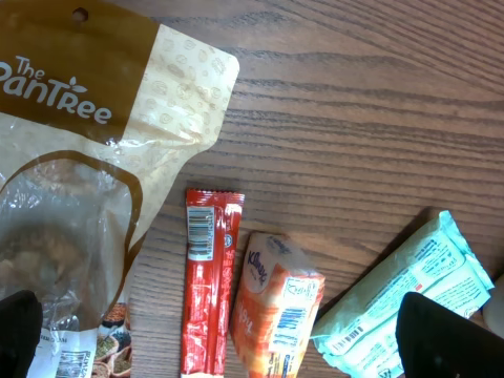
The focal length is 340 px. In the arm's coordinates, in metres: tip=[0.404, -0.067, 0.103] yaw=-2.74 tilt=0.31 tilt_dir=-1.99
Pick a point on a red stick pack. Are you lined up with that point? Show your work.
Red stick pack: at (212, 206)
Going straight down, the gripper lands at: (170, 203)
Gap right in the image ~ 0.023 m
Gap up in the image ~ -0.001 m
Image right, in the arm's axes = (cos(yaw), sin(yaw)) = (cos(-2.74), sin(-2.74)) = (-0.920, -0.391)
Image up, in the arm's axes = (-sin(yaw), cos(yaw)) = (0.391, -0.920)
Move = gap right * image right + gap up * image up = 0.023 * (-0.920, -0.391) + (-0.001) * (0.391, -0.920) = (-0.022, -0.008) m
Target = tip + move = (0.404, -0.067) + (-0.022, -0.008) = (0.382, -0.075) m
Length of the move = sqrt((-0.022)**2 + (-0.008)**2) = 0.023 m
Lined up (within 0.02 m)? 0.023 >= 0.02, so no
